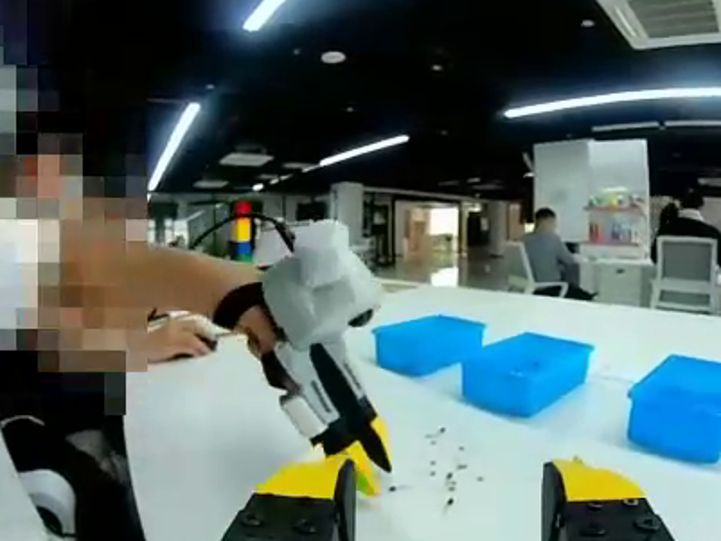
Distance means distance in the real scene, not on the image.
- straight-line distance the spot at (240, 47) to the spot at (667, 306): 4.1 m
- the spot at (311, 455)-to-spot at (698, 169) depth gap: 3.2 m
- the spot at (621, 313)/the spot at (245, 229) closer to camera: the spot at (621, 313)
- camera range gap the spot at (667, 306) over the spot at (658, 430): 1.7 m
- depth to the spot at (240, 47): 2.9 m
